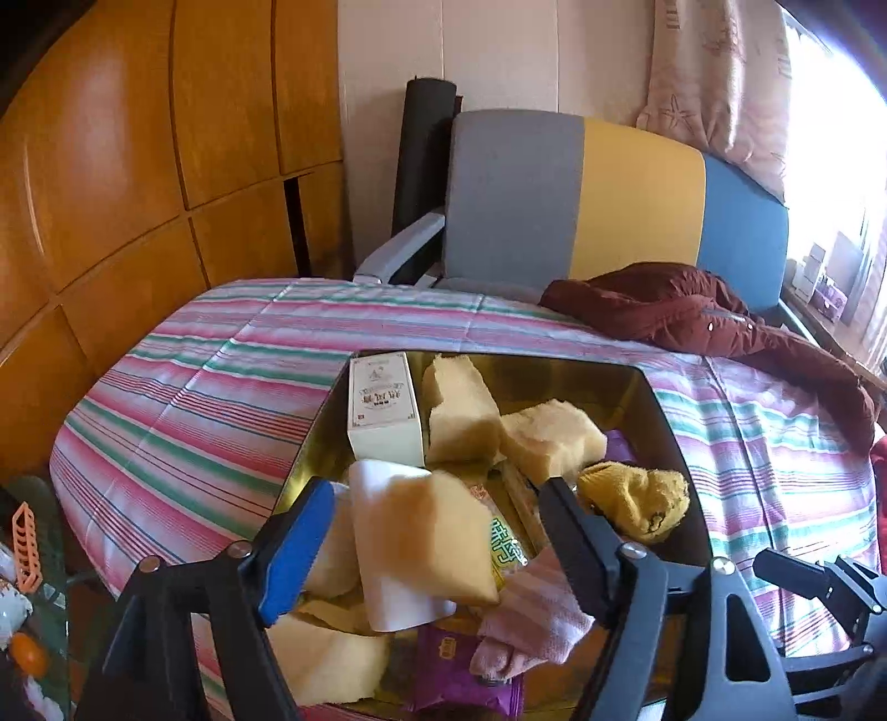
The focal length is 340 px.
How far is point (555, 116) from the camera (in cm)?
67.5
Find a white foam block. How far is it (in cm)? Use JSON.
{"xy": [388, 588], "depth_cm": 14.9}
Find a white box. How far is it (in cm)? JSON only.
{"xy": [382, 405], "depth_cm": 25.0}
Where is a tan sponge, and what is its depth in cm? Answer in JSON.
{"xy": [438, 532], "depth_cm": 14.0}
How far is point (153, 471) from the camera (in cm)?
25.8
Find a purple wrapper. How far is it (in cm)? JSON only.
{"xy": [460, 674], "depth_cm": 13.3}
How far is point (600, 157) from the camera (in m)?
0.687
